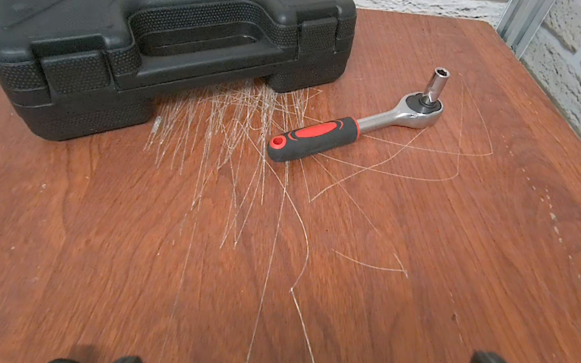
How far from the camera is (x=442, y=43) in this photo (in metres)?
0.34

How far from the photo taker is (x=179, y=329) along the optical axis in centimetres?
16.0

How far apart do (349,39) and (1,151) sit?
236 mm

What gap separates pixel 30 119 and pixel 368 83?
23.6cm

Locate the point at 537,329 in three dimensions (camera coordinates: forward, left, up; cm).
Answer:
(17.2, -13.1, -7.3)

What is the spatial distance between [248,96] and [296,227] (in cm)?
11.3

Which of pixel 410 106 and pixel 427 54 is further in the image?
pixel 427 54

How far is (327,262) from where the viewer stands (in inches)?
7.27

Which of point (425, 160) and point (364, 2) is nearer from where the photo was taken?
point (425, 160)

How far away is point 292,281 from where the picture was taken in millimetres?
177

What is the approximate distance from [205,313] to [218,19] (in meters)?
0.18

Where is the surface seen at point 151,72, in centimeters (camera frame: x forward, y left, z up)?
(21.4, 8.3, 6.2)

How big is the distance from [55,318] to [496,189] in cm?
26.5

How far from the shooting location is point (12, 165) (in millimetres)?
211

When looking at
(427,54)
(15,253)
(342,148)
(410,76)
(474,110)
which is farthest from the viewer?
(427,54)

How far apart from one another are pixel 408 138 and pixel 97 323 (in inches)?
8.60

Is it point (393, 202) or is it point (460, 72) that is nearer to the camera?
point (393, 202)

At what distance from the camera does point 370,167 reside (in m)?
0.23

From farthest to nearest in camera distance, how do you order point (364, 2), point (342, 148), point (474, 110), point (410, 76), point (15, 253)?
point (364, 2), point (410, 76), point (474, 110), point (342, 148), point (15, 253)

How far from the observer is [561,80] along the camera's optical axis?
38.5cm

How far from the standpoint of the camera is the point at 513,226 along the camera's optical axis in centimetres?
21.3

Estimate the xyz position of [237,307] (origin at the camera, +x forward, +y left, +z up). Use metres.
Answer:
(0.167, 0.025, -0.057)

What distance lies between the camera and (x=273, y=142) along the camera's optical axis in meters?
0.22
